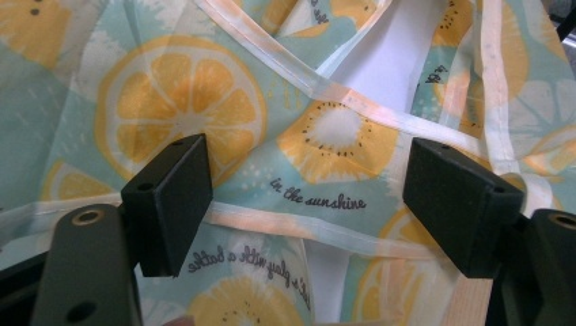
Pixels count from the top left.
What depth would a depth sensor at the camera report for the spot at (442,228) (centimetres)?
The spot at (442,228) lies at roughly 8 centimetres from the camera.

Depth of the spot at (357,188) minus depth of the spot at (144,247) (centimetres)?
The depth of the spot at (357,188) minus the depth of the spot at (144,247) comes out to 3 centimetres.

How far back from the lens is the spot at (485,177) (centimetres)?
The range from the camera to the spot at (485,177) is 7 centimetres.

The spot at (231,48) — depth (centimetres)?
The z-distance from the camera to the spot at (231,48) is 10 centimetres.

